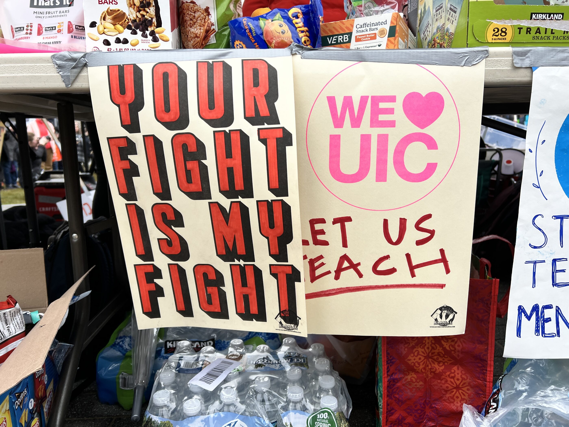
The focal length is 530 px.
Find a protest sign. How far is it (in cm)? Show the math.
Position in the image: (205, 187)
Endpoints: (171, 53), (237, 328)
Size in the image = √((237 − 171)² + (328 − 53)²) = 283 px
Actual size ≈ 42.1 cm
Distance = focal length × actual size ÷ size in the image = 530 × 42.1 ÷ 283 = 78.8 cm
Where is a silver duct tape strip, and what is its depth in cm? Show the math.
Position in the image: (141, 57)
Endpoints: (53, 62), (290, 50)
Size in the image = √((290 − 53)² + (62 − 50)²) = 237 px
Actual size ≈ 34.8 cm
Distance = focal length × actual size ÷ size in the image = 530 × 34.8 ÷ 237 = 77.8 cm
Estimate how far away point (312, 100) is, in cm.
78.6
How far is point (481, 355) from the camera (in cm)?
91.1
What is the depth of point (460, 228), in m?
0.81
